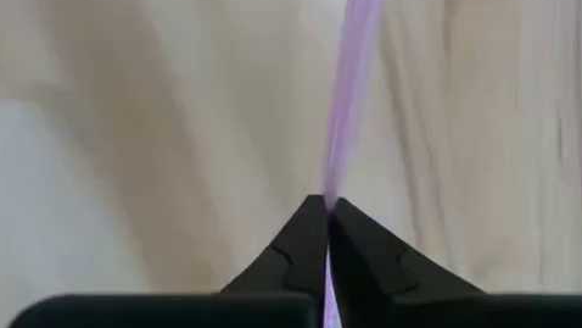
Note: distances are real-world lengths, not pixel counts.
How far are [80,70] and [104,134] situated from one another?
0.023 meters

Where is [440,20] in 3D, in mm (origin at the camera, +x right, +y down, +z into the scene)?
(50, -48, 130)

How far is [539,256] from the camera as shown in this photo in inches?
6.37

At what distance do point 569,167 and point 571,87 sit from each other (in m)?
0.031

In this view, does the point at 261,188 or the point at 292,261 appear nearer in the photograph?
the point at 292,261

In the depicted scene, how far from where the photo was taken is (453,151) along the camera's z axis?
145mm

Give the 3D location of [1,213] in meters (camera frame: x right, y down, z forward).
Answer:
(-0.104, 0.018, 0.141)

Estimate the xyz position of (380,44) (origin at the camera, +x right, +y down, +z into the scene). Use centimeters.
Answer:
(3.0, -4.1, 13.2)

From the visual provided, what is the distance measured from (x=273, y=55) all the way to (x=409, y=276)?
0.089 meters

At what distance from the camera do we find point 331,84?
5.32 inches

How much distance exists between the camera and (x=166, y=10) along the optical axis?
0.124 m

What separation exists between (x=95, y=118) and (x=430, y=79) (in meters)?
0.116

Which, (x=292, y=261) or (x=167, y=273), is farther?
(x=167, y=273)

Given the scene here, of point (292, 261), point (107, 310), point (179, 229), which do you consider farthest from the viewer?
point (179, 229)

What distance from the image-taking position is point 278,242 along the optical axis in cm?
7.7

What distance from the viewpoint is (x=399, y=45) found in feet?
0.433

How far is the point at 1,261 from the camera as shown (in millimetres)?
147

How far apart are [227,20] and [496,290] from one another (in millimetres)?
151

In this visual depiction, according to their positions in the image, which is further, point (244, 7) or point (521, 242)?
point (521, 242)

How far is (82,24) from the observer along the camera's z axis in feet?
0.405

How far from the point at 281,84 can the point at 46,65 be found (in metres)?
0.078

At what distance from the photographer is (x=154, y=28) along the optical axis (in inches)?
4.93

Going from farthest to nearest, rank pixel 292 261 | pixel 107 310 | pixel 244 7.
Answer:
pixel 244 7, pixel 292 261, pixel 107 310
